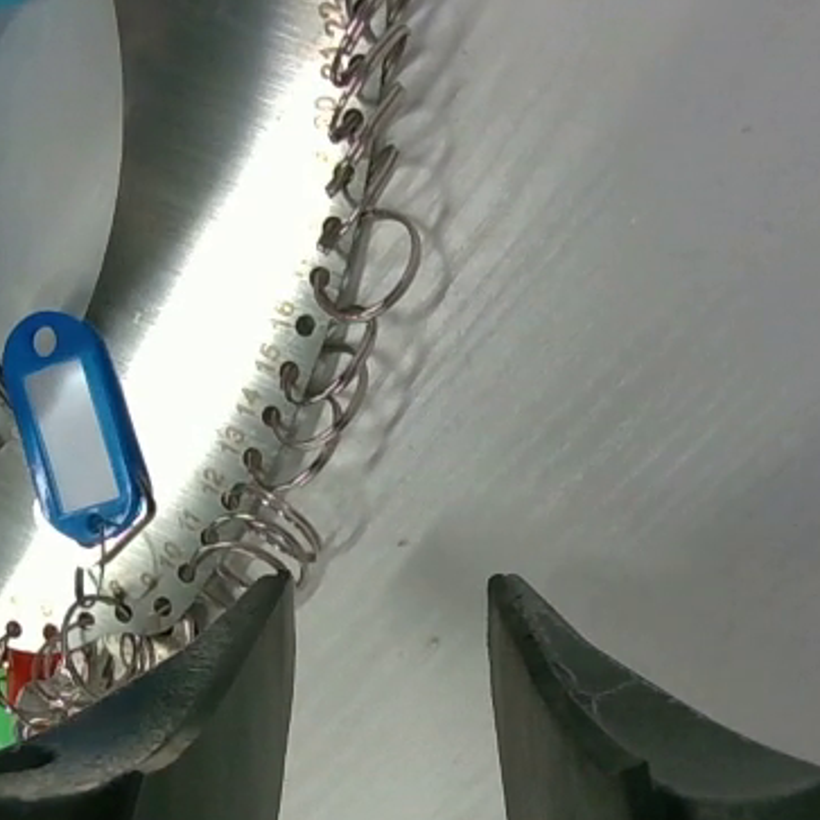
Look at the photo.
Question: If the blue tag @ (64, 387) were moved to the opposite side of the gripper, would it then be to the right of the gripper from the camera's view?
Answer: yes

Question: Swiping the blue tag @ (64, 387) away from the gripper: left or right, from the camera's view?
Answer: left

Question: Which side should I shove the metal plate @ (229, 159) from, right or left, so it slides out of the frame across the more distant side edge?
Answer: left

